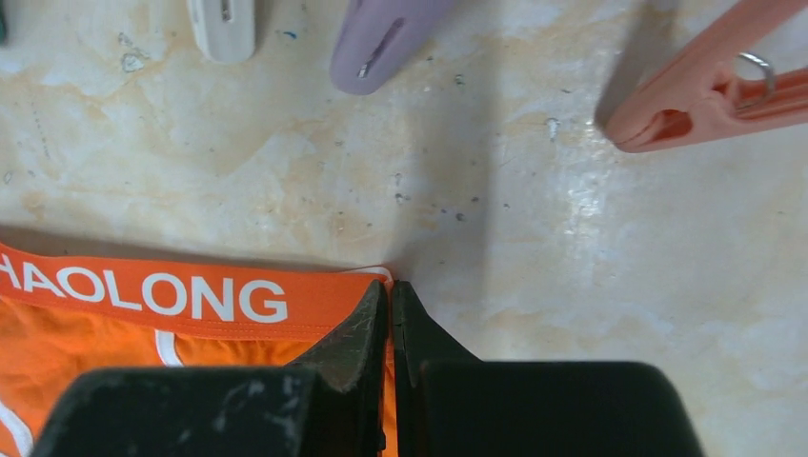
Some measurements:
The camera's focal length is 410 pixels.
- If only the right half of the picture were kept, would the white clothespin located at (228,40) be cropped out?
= yes
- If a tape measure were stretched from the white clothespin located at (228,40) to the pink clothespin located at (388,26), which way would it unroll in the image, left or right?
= right
